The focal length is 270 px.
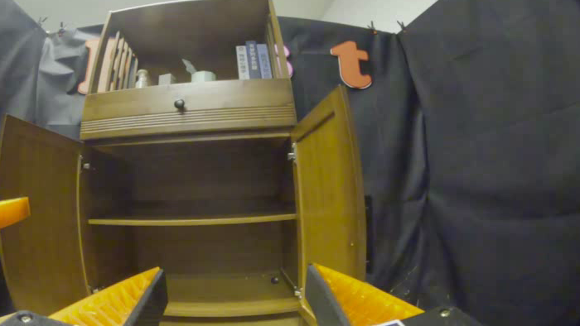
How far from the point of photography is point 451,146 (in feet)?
3.278

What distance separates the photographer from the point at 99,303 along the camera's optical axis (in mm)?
81

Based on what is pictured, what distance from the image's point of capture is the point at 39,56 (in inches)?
25.42

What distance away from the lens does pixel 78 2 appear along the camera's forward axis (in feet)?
4.541

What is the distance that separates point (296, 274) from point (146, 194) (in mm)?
613

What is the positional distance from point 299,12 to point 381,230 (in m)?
2.658

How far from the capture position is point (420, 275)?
1.071m

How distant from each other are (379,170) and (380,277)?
1.740 ft

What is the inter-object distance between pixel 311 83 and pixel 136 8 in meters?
0.812

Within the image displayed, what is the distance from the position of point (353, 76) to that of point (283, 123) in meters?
0.738

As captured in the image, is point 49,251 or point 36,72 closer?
point 49,251

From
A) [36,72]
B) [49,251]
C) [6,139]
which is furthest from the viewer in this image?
[36,72]

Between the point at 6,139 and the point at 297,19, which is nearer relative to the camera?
the point at 6,139

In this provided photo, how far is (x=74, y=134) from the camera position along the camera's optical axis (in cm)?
74.7

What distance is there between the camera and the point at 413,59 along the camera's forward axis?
120.9cm

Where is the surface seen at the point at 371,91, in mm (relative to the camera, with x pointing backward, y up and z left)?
(-1182, 375, -400)

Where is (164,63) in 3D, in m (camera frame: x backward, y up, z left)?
(-0.969, 0.493, 0.518)

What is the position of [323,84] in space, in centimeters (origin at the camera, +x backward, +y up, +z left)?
(-116.2, 40.0, -16.5)

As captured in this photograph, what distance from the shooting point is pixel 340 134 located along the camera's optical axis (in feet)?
1.298

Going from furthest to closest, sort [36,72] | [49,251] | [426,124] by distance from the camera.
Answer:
[426,124]
[36,72]
[49,251]

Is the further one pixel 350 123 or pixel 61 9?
pixel 61 9

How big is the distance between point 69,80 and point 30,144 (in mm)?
710

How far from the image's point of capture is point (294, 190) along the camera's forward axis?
665 mm
